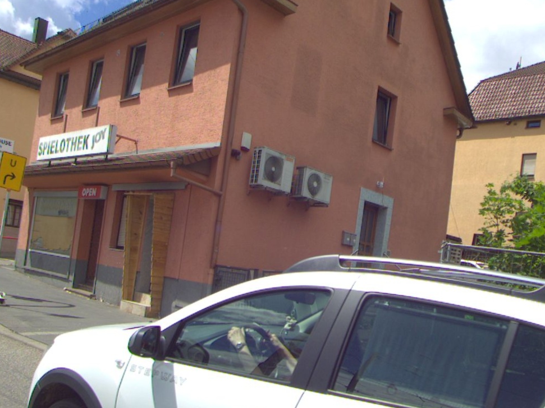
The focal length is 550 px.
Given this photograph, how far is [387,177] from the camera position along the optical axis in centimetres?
1454

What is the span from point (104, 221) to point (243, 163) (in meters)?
5.60

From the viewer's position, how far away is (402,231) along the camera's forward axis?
14946 millimetres

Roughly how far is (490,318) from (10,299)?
444 inches

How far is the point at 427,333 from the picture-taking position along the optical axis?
6.80ft

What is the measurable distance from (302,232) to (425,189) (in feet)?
17.0

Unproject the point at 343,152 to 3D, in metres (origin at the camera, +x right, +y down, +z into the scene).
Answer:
(1.71, -1.17, 13.30)

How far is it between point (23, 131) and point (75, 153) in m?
17.5

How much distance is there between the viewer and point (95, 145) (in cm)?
1291

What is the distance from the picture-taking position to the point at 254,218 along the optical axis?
11.4 m

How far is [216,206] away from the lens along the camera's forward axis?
10.8 m

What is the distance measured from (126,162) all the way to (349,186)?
520 cm

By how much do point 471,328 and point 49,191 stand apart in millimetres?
16225

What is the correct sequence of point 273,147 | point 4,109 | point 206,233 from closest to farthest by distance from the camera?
point 206,233, point 273,147, point 4,109

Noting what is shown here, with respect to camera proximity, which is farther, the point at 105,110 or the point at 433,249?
the point at 433,249

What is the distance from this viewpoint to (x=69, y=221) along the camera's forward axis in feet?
50.7

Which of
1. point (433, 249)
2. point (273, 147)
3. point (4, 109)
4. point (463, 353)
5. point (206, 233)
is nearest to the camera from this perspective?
point (463, 353)

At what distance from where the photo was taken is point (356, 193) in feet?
44.7

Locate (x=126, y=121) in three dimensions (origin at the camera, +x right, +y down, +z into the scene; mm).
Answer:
(-3518, -1888, 13892)

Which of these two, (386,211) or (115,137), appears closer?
(115,137)

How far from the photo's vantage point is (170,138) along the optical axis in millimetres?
12304

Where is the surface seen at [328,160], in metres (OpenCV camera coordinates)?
(1.30, -0.95, 12.92)

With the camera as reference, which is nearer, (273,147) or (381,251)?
(273,147)
